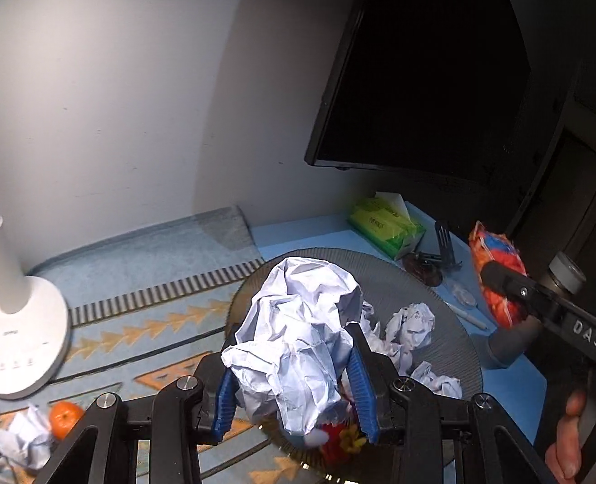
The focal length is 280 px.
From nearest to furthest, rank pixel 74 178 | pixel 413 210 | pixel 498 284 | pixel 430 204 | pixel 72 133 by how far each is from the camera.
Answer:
pixel 498 284 < pixel 72 133 < pixel 74 178 < pixel 413 210 < pixel 430 204

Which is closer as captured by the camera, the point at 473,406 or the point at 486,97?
the point at 473,406

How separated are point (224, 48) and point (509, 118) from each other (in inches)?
33.53

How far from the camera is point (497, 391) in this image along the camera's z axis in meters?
0.301

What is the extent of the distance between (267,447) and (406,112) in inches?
17.14

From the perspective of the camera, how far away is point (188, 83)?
0.264m

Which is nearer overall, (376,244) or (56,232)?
(56,232)

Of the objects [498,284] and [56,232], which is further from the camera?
[56,232]

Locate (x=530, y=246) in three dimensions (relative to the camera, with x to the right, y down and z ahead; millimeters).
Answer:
(2480, 1, 2208)

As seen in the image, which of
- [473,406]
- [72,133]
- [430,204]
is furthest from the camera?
[430,204]

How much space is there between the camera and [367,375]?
3.09 inches

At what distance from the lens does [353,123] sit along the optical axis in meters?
0.308

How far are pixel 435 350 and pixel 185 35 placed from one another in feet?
1.509

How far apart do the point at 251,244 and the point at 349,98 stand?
0.252 m

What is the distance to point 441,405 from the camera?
65 mm

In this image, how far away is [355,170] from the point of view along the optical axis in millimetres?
539

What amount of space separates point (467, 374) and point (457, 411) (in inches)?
9.47

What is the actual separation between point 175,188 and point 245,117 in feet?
0.430

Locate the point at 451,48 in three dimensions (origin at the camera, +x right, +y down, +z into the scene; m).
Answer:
(0.237, -0.304, 0.307)

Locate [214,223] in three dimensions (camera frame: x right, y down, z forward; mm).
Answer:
(-124, -28, 400)

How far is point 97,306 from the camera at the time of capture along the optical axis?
25.2 centimetres

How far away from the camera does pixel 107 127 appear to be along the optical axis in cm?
23.4

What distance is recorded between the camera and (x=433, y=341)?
0.973 ft
